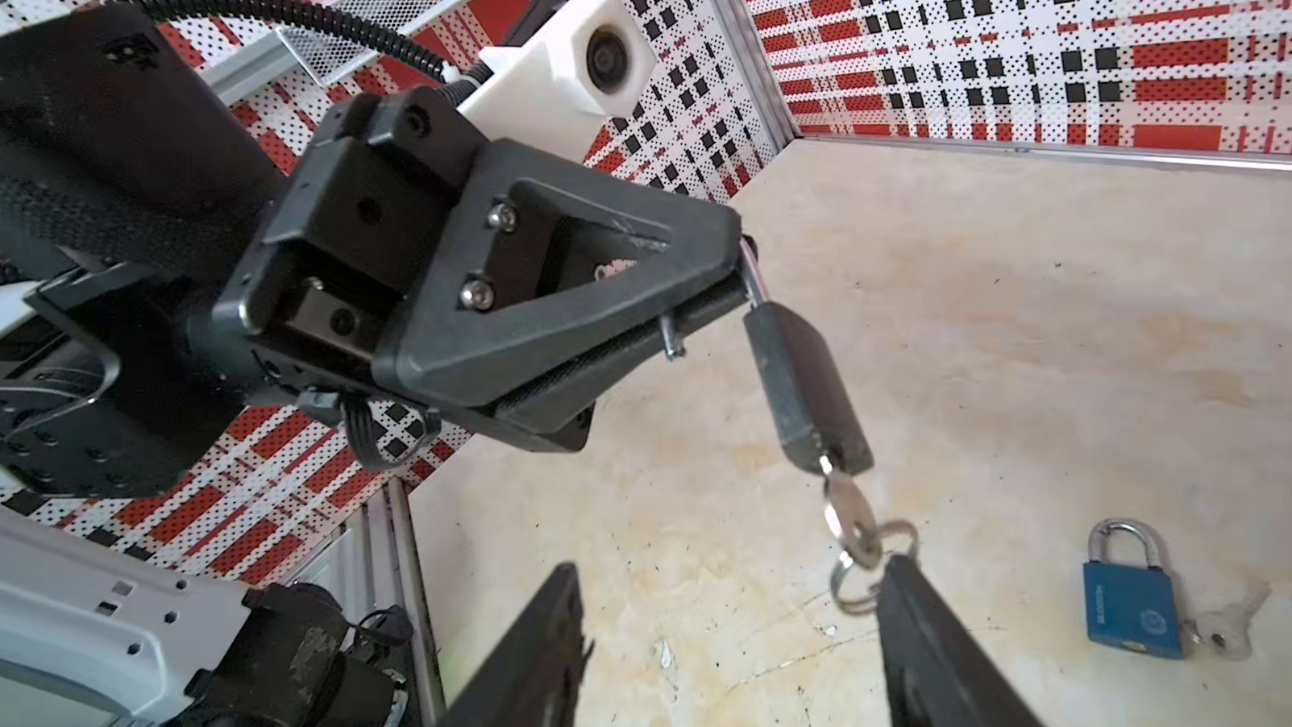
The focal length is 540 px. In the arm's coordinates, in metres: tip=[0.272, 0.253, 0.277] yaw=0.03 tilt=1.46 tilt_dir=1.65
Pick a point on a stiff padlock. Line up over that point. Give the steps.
Stiff padlock: at (808, 392)
Where the gripper would land: below the image
Offset right in the image ≈ 0.026 m
Offset up in the image ≈ 0.022 m
Image right, in the arm's axes = (cos(yaw), sin(yaw)) = (cos(0.03), sin(0.03)) = (1.000, 0.030)
Image up, in the arm's axes = (-sin(yaw), cos(yaw)) = (-0.030, 1.000)
Move = offset right * image right + offset up * image up = 0.026 * (1.000, 0.030) + 0.022 * (-0.030, 1.000) = (0.025, 0.023) m
Goal = tip + move = (0.272, 0.253) + (0.025, 0.023) = (0.297, 0.276) m
Length of the move = sqrt(0.025^2 + 0.023^2) = 0.034 m
Lined up before moving (within 0.02 m)? 0.034 >= 0.02, so no
